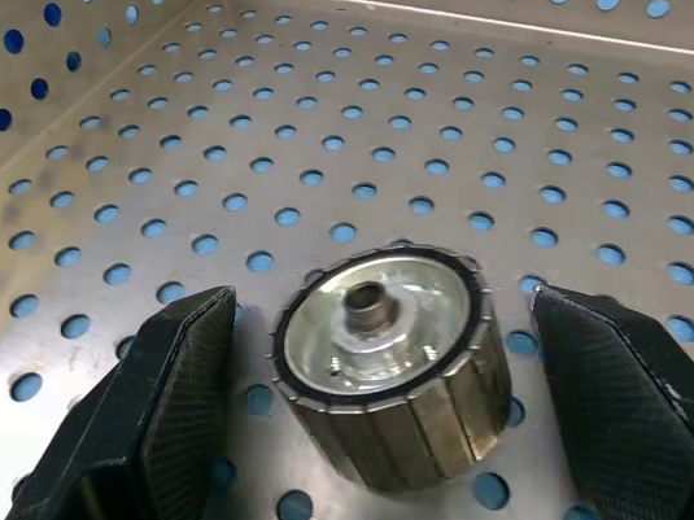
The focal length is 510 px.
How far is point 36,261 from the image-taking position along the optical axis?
4.80 inches

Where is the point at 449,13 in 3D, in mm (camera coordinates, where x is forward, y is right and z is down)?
(189, 38, -92)

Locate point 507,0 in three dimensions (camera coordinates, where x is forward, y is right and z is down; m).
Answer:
(0.181, 0.057, -0.092)

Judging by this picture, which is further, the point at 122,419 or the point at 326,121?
the point at 326,121

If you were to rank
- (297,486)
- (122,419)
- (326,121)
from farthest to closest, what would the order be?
(326,121)
(297,486)
(122,419)

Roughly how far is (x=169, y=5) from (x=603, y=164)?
16.0 centimetres

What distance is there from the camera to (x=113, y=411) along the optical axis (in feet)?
0.208

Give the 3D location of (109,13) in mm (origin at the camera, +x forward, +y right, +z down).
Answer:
(162, -78, -81)

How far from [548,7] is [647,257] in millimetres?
105

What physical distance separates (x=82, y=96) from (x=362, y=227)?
0.106m

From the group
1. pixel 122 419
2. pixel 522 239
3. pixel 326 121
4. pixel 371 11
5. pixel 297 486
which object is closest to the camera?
pixel 122 419

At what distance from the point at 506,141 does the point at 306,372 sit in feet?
0.323

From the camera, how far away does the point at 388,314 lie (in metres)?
0.081

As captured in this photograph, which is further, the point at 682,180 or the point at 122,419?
the point at 682,180

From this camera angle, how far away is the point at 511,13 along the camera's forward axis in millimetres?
183

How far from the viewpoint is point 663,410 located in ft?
0.215

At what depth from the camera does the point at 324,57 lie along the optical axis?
174 millimetres

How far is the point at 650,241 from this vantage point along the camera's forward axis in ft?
0.402

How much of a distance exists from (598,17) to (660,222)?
0.089 metres

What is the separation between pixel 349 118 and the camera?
15.3 centimetres

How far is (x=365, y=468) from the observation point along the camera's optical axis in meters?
0.083

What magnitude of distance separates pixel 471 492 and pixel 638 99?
0.129m

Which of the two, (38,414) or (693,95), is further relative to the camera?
(693,95)
